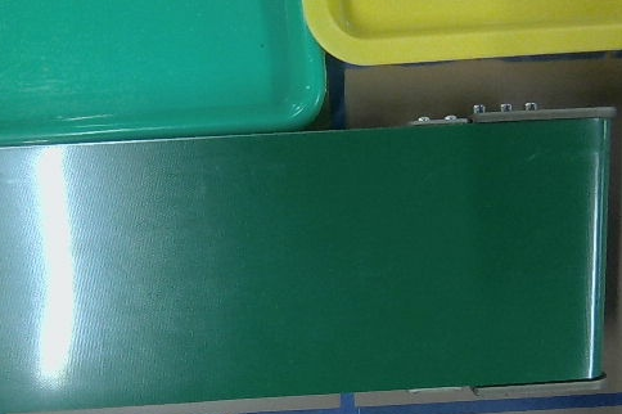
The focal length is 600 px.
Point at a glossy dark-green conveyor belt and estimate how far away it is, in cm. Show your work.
Pixel: (126, 274)
Edge pixels: (262, 136), (275, 395)
Size in the image = √((275 − 262)² + (395 − 136)²) = 259 px
True size ≈ 14.7 cm
Distance from the camera = focal length × true size / size in the image = 600 × 14.7 / 259 = 34.1 cm
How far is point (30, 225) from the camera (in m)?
0.327
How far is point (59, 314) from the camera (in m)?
0.336
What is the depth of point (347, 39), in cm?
35.0
